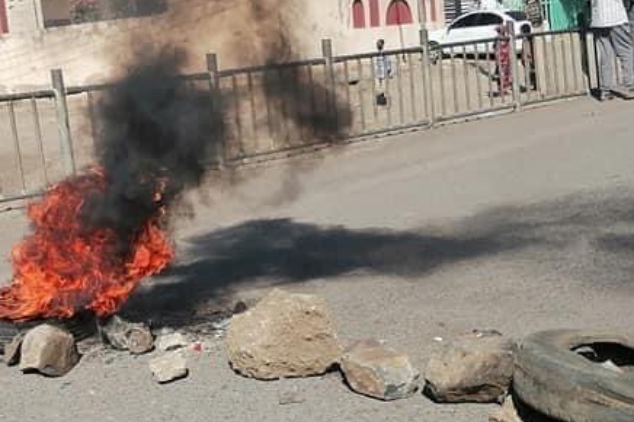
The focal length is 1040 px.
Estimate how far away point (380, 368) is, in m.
4.797
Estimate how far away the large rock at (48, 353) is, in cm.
555.1
